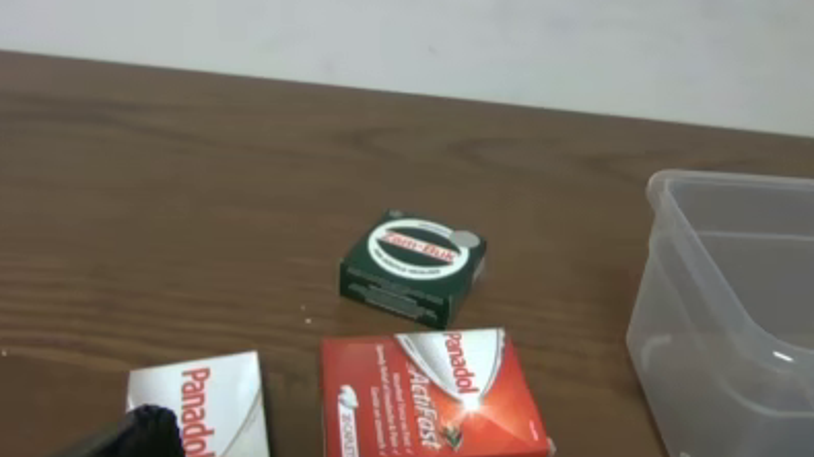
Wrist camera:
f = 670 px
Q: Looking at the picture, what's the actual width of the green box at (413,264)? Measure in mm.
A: 68
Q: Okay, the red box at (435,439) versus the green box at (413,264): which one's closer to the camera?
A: red box
